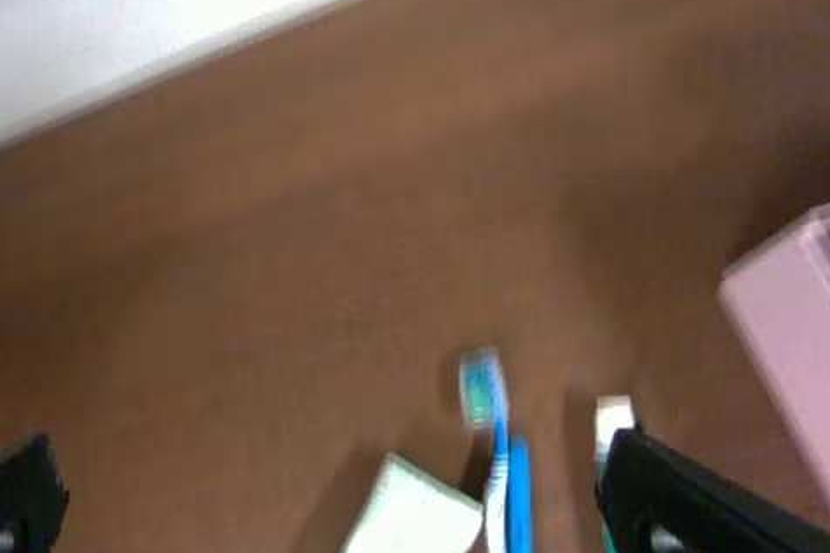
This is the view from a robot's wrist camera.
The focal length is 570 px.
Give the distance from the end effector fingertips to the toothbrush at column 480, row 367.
About 24.8 cm.
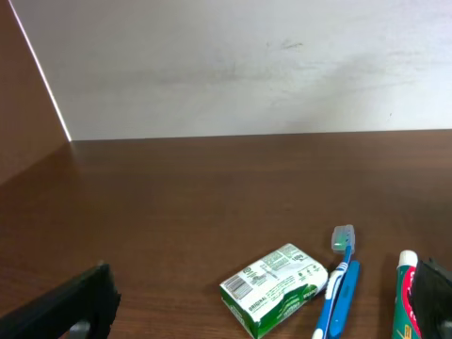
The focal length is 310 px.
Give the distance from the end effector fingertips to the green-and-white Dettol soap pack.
About 17.5 cm.
